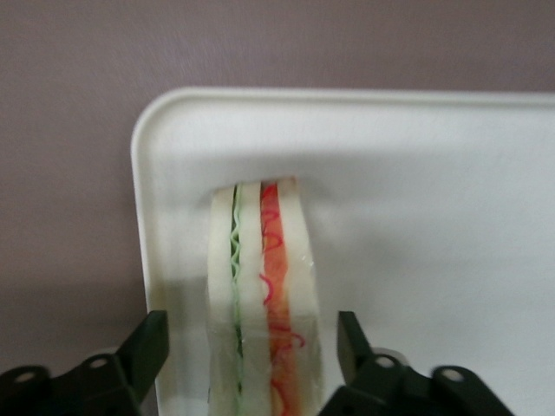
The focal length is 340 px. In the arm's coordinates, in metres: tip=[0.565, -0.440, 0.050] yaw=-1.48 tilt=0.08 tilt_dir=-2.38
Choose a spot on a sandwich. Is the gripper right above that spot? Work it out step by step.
Sandwich: pixel (264, 295)
Going straight down, the gripper lands at: (254, 320)
Offset right in the image ≈ 0.005 m
Offset up in the image ≈ 0.017 m
Image right, in the arm's axes = (cos(yaw), sin(yaw)) = (cos(-1.48), sin(-1.48)) = (0.091, -0.996)
Image up, in the arm's axes = (-sin(yaw), cos(yaw)) = (0.996, 0.091)
Move = offset right × image right + offset up × image up = 0.005 × (0.091, -0.996) + 0.017 × (0.996, 0.091) = (0.017, -0.003) m
Target = tip + move = (0.565, -0.440) + (0.017, -0.003) = (0.582, -0.443) m
Length of the move = √(0.017² + (-0.003)²) = 0.017 m
Lined up (within 0.02 m)? 0.017 < 0.02, so yes
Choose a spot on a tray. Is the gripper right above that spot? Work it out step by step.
Tray: pixel (434, 217)
Going straight down, the gripper lands at: (254, 320)
Offset right in the image ≈ 0.109 m
Offset up in the image ≈ 0.038 m
Image right, in the arm's axes = (cos(yaw), sin(yaw)) = (cos(-1.48), sin(-1.48)) = (0.091, -0.996)
Image up, in the arm's axes = (-sin(yaw), cos(yaw)) = (0.996, 0.091)
Move = offset right × image right + offset up × image up = 0.109 × (0.091, -0.996) + 0.038 × (0.996, 0.091) = (0.048, -0.105) m
Target = tip + move = (0.565, -0.440) + (0.048, -0.105) = (0.613, -0.545) m
Length of the move = √(0.048² + (-0.105)²) = 0.115 m
Lined up (within 0.02 m)? 0.115 ≥ 0.02, so no
